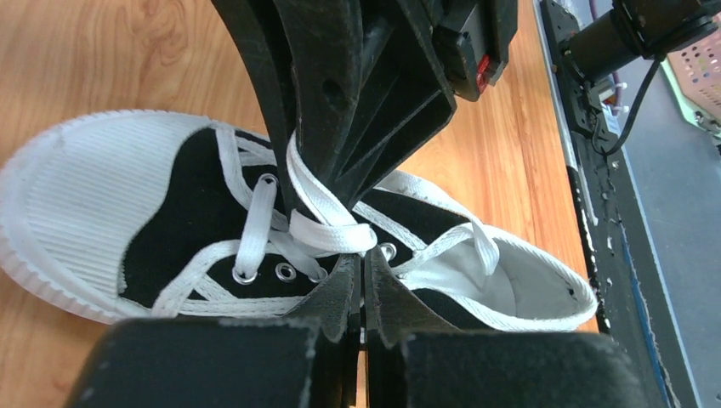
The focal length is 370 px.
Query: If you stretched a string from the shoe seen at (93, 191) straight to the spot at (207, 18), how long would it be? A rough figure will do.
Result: It's about 14 centimetres.
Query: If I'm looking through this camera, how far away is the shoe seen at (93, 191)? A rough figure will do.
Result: Its depth is about 12 centimetres.
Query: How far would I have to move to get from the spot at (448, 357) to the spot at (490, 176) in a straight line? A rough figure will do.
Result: approx 29 centimetres
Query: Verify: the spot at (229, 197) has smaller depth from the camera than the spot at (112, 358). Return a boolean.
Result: False
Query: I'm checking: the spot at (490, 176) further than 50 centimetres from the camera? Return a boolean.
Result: False
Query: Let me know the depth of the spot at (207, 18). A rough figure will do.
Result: Somewhere near 21 centimetres.
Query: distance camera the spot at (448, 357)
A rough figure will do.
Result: That's 3 centimetres.
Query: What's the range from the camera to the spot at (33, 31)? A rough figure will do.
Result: Somewhere near 17 centimetres.
